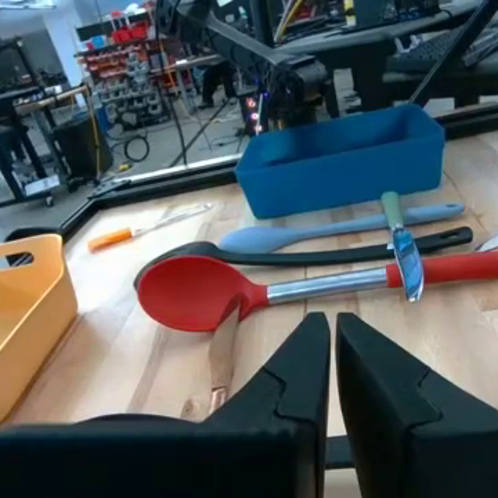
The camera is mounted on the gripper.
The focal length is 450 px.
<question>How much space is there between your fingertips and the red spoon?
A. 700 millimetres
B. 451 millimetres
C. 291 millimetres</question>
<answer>C</answer>
